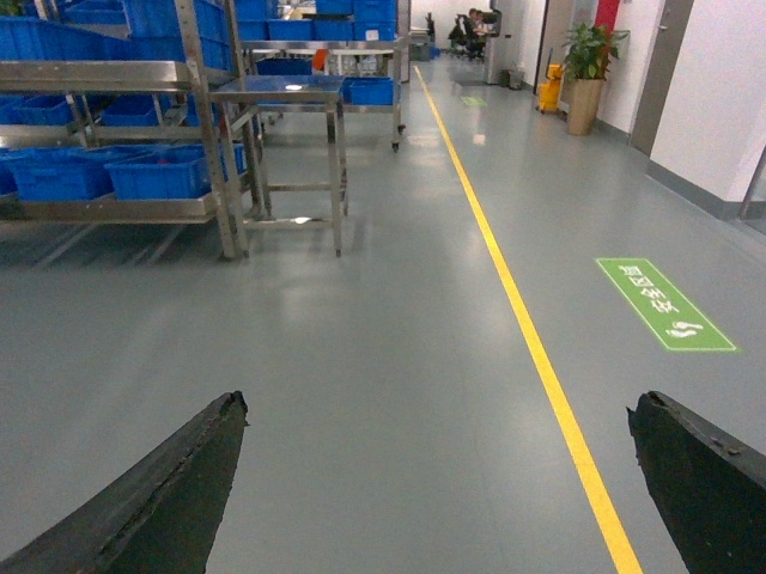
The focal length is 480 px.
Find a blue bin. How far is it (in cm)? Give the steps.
Position in the image: (171, 173)
Endpoints: (115, 189), (206, 167)
Span in the image = √((206 − 115)² + (189 − 167)²) = 94 px
Physical span ≈ 38.9 cm
Distance from the camera = focal length × physical span / span in the image = 480 × 38.9 / 94 = 198.6 cm
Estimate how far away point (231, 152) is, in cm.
215.8
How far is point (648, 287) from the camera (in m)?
2.188
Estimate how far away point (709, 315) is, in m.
2.002
